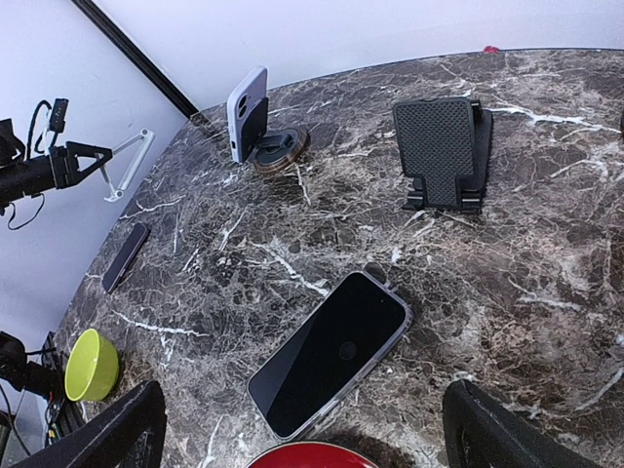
Compute the norm of the vector from the point at (x=204, y=311) to the point at (x=87, y=391). Report lengths in m.
Answer: 0.207 metres
Of the two, the point at (x=227, y=399) and the point at (x=204, y=311), which one is farther back?
Answer: the point at (x=204, y=311)
Give the 3D distance separating the point at (x=75, y=294) and the point at (x=492, y=51). Report lengths in m.
Answer: 0.951 metres
Depth of the point at (x=75, y=294) from the viewer in m?
Answer: 0.664 metres
I want to know how far the point at (x=514, y=453) is from the camera. Report lengths in m.
Answer: 0.053 metres
What is the distance between the camera and the point at (x=492, y=51) in m?
Answer: 0.367 metres
